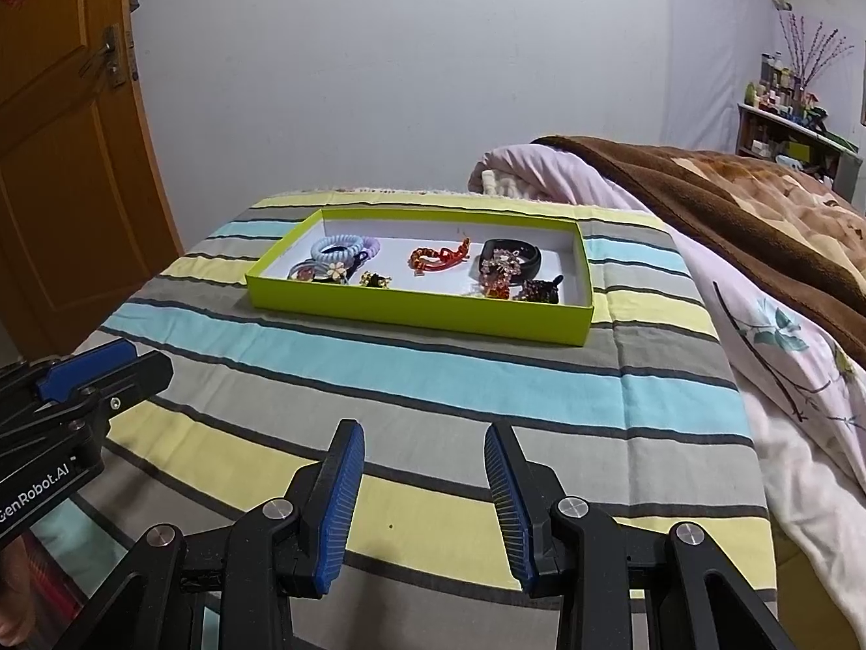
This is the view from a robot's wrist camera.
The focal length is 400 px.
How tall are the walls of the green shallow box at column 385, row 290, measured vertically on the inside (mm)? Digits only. 31
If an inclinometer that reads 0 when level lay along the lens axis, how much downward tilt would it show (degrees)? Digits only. 38
